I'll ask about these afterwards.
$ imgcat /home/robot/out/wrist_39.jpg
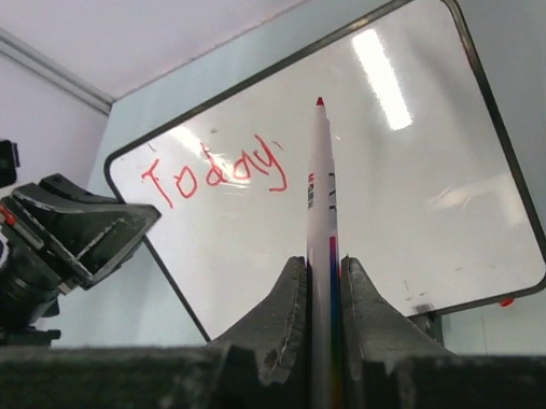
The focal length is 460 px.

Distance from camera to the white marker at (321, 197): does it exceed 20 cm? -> nope
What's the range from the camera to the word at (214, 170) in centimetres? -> about 36.0 cm
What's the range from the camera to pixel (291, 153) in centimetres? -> about 32.5 cm
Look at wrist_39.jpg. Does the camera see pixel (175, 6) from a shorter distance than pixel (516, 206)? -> nope
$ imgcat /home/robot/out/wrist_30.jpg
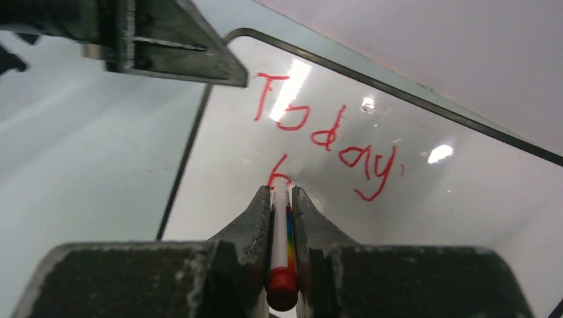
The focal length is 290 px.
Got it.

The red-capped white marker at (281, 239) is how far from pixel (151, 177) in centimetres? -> about 27.4 cm
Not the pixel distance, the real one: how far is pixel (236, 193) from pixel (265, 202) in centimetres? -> about 11.4 cm
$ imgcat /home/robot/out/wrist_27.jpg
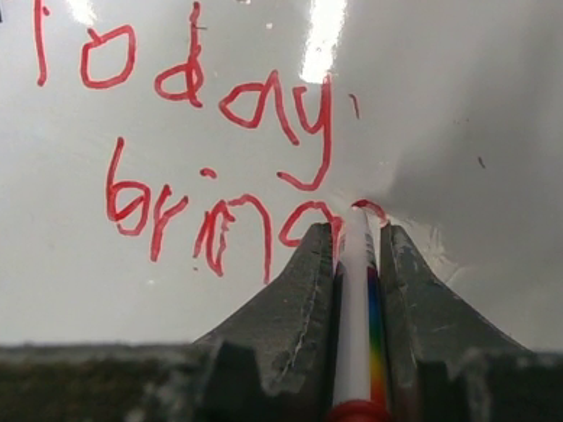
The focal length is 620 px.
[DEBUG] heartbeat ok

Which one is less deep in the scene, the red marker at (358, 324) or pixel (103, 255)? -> the red marker at (358, 324)
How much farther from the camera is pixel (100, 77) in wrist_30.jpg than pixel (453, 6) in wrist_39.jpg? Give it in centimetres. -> 15.4 cm
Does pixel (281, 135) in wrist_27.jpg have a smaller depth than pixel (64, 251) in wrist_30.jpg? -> nope
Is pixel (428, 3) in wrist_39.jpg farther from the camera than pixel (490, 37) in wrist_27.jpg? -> yep
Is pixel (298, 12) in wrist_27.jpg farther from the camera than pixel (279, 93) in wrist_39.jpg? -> nope
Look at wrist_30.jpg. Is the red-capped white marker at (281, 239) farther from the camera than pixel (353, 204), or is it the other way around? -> pixel (353, 204)
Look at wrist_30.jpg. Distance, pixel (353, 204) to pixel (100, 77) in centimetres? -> about 39.3 cm
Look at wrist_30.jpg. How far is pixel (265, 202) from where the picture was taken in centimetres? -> about 11.7 cm
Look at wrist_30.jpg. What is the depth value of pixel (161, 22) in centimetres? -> about 19.1 cm
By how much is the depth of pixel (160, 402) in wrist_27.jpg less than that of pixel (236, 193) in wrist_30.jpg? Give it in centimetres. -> 19.1 cm
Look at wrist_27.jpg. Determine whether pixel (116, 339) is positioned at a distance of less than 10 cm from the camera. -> nope
